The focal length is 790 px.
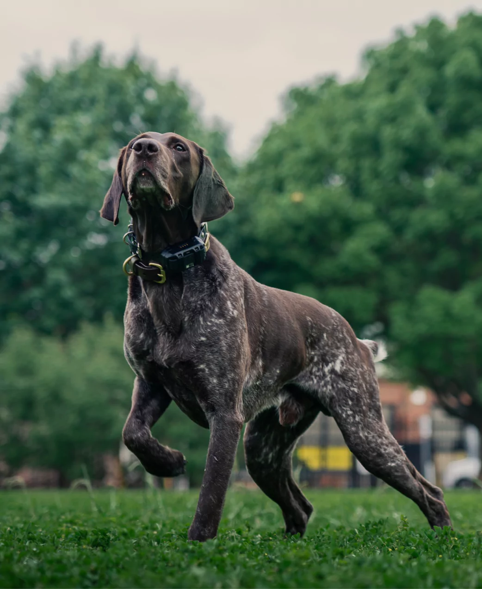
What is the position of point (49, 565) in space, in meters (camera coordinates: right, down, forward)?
(-0.82, 1.16, 3.38)

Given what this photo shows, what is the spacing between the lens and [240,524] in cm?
675

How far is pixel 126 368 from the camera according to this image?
1781 centimetres

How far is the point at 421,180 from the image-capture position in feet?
69.3

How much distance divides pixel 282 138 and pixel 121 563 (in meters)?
21.4

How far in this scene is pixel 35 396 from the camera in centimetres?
1745

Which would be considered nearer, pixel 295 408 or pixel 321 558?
pixel 321 558

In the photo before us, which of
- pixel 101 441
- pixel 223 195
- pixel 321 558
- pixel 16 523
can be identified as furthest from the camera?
pixel 101 441

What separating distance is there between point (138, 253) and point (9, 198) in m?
17.9

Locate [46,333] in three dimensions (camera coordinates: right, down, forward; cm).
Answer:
(-535, 107, 2170)

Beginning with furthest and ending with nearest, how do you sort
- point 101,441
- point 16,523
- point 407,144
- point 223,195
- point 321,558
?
point 407,144 > point 101,441 > point 16,523 > point 223,195 > point 321,558

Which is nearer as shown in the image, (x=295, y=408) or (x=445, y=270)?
(x=295, y=408)

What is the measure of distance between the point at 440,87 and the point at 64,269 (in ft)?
37.0

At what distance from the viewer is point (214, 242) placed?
17.1 ft

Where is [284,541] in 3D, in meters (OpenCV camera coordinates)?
(0.27, 1.55, 4.94)

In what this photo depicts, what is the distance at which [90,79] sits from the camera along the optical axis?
23984 mm

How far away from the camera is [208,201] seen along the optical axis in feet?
16.3

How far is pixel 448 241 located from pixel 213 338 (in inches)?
689

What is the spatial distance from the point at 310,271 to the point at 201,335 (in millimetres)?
16296

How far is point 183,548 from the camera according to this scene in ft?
13.0

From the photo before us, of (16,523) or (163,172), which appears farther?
(16,523)

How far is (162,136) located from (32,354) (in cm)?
1410

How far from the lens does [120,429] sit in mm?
16641
